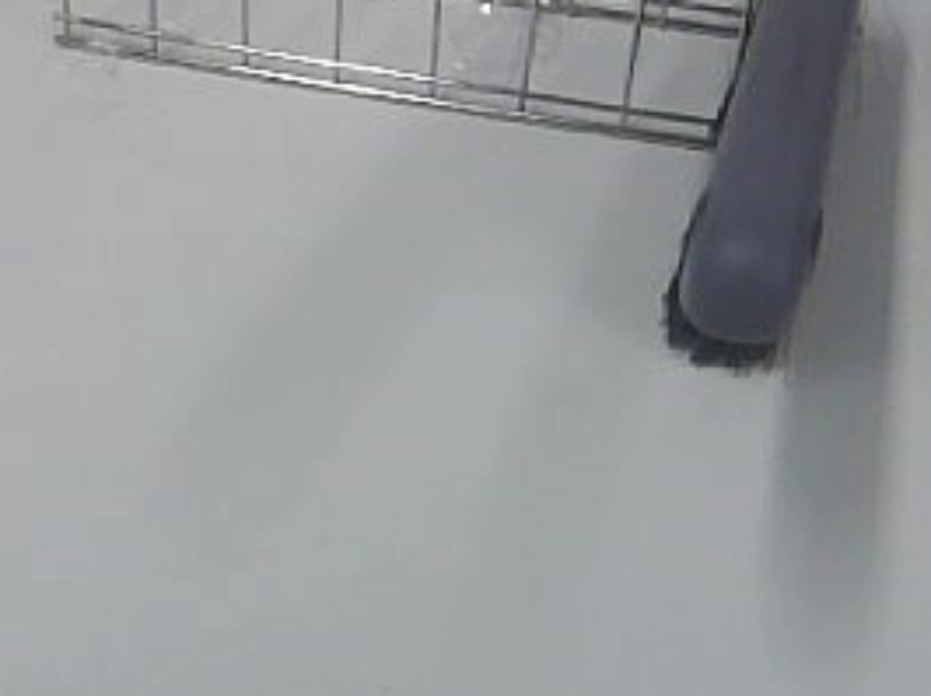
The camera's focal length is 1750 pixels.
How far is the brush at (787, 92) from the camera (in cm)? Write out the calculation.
Real span ≈ 3.0 cm
Endpoints: (737, 78), (838, 107)
Span in the image = √((838 − 737)² + (107 − 78)²) = 105 px
Depth = focal length × real span / span in the image = 1750 × 3.0 / 105 = 50.0 cm
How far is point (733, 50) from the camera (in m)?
0.68
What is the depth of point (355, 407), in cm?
53.0
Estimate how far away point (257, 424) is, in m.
0.52
